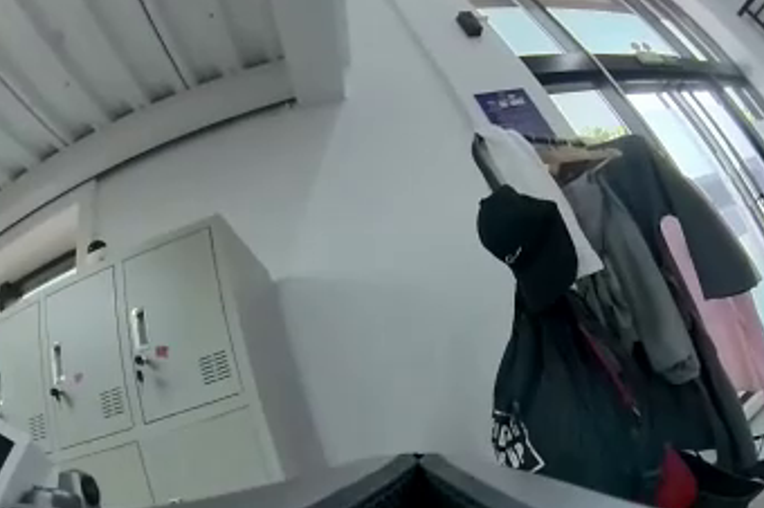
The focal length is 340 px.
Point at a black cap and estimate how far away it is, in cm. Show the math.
Position in the image: (522, 228)
Edges: (495, 191), (566, 289)
Size in the image = sqrt((566 - 495)**2 + (289 - 191)**2) = 121 px
True size ~ 21.4 cm
Distance from the camera = focal length * true size / size in the image = 340 * 21.4 / 121 = 60.1 cm
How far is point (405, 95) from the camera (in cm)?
152.4
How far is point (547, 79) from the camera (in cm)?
208.0
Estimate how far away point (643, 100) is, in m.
2.26
